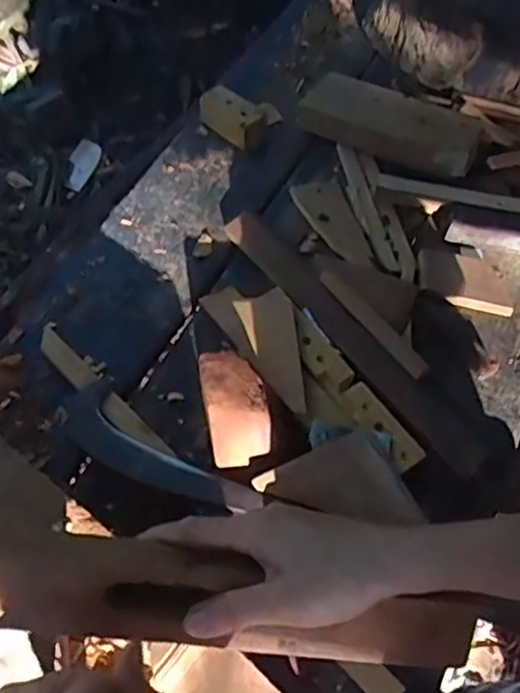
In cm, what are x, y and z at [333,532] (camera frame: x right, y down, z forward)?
(4.4, 11.1, 37.1)

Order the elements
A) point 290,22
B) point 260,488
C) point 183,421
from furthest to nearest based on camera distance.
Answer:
point 290,22 → point 183,421 → point 260,488

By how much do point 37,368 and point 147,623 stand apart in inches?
19.12

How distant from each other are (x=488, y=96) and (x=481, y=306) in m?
0.390

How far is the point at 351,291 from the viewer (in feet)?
2.724

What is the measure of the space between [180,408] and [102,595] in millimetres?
410

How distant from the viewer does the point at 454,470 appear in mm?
730

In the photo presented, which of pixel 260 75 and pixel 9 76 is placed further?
pixel 9 76

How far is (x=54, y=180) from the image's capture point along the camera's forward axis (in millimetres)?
1681

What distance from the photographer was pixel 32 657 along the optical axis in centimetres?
40.5

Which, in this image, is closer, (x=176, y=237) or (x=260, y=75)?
(x=176, y=237)

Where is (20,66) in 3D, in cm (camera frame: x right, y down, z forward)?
(-74.2, -86.9, 191.2)

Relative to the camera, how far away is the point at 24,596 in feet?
1.183

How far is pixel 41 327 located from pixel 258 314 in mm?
286

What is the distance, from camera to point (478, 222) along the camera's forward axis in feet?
2.941

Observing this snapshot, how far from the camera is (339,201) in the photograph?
0.934m

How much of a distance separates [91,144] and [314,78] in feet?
2.779

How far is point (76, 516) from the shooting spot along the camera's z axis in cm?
53.9

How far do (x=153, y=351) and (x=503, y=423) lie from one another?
45.4cm

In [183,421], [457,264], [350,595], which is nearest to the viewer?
[350,595]

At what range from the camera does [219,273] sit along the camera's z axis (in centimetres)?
88.7

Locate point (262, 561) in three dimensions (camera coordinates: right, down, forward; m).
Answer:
(0.002, 0.125, 0.364)

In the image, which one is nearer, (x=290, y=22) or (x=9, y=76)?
(x=290, y=22)
